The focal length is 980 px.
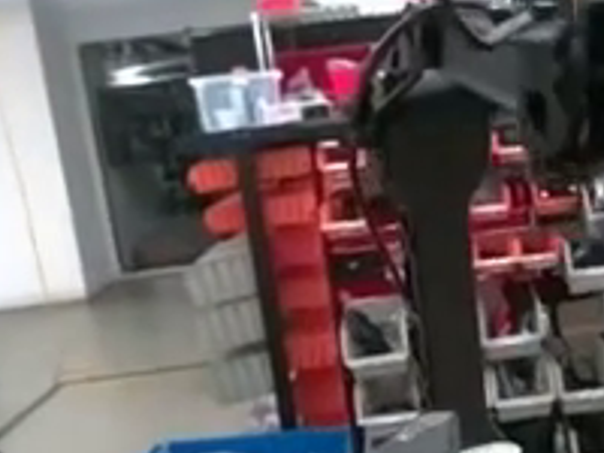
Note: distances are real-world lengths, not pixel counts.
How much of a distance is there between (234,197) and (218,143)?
0.199 meters

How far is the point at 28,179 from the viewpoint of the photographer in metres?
5.793

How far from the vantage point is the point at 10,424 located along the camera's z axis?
4261mm

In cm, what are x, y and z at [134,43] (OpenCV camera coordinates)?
(-88.7, -100.4, 573.3)

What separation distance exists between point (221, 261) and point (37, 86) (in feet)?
10.594

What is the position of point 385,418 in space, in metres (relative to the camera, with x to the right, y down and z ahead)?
(0.208, 0.471, 2.370)

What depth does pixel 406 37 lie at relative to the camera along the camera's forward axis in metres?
0.538

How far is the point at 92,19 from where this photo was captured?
18.764 ft

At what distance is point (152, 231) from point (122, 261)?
24.5cm

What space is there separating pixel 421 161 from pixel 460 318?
0.345 ft

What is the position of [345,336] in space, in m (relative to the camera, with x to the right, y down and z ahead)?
(0.118, 0.279, 2.467)

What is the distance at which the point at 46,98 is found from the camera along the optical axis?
18.872 feet

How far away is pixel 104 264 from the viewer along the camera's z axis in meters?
5.873

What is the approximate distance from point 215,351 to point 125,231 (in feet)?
10.071

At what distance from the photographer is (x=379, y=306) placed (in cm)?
243.3

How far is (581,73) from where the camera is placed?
0.327 m

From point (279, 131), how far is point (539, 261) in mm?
781

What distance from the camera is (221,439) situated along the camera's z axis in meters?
2.641
